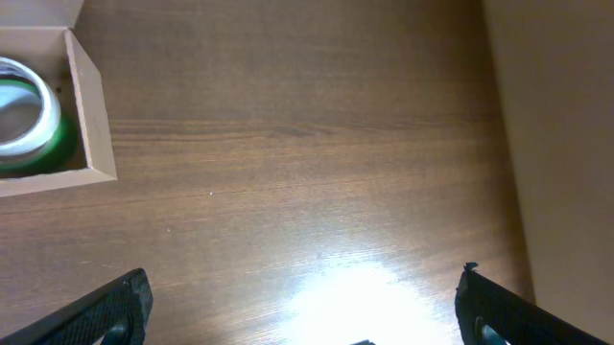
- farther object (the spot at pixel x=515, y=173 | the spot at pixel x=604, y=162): the spot at pixel x=515, y=173
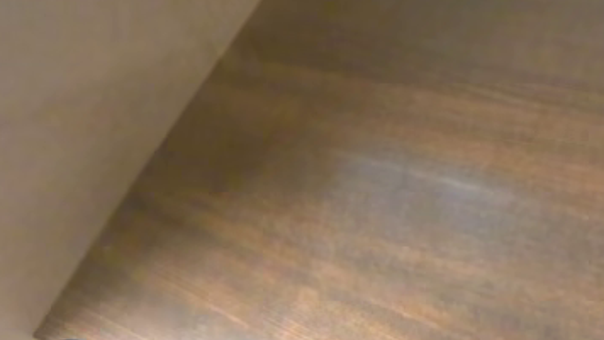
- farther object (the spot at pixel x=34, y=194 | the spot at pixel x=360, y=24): the spot at pixel x=360, y=24
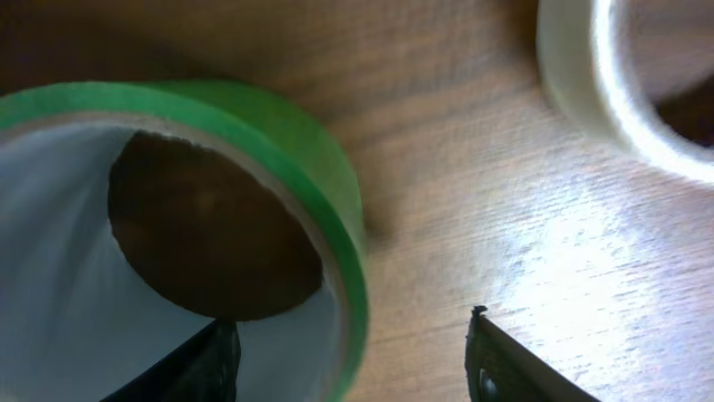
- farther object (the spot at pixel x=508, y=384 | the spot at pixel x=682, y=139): the spot at pixel x=682, y=139
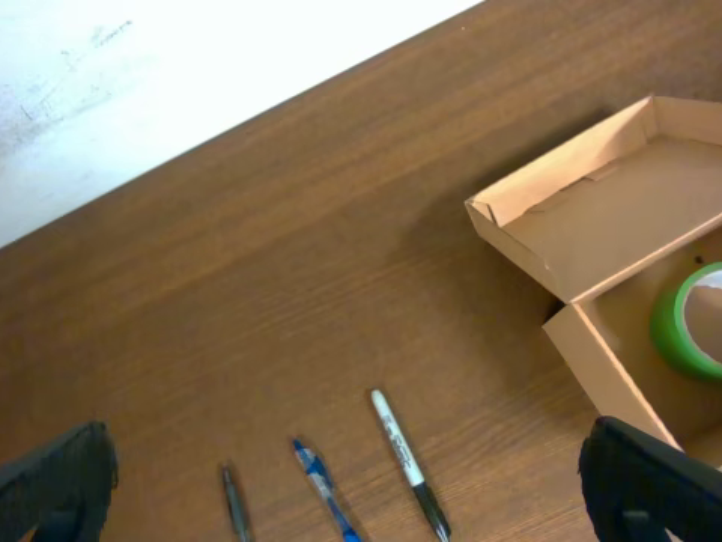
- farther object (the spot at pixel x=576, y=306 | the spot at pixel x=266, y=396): the spot at pixel x=266, y=396
